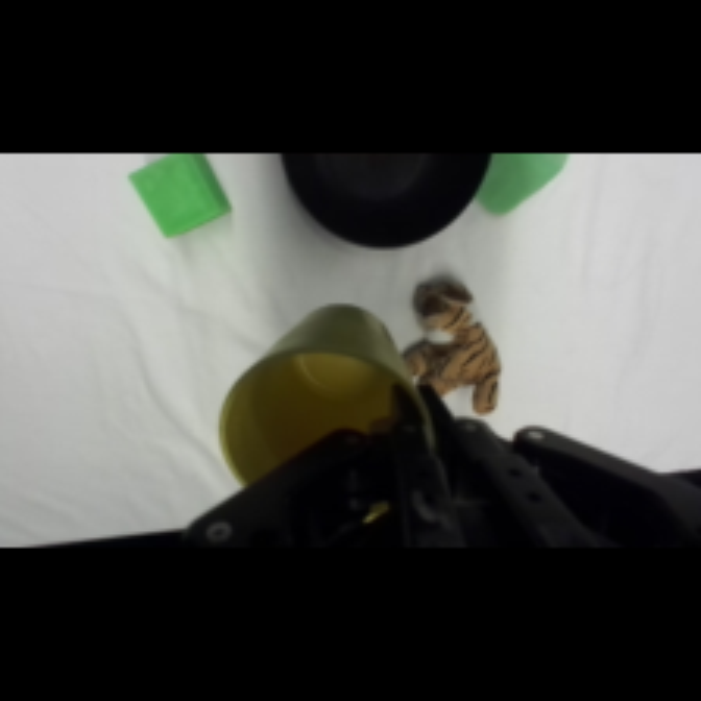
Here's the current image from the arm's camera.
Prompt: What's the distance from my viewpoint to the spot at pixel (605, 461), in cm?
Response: Maybe 10.2 centimeters.

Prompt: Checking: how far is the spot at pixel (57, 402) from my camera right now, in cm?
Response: It's about 43.3 centimeters away.

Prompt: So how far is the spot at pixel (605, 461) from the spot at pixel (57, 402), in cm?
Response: 52.3 centimeters

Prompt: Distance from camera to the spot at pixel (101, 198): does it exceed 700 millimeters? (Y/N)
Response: N

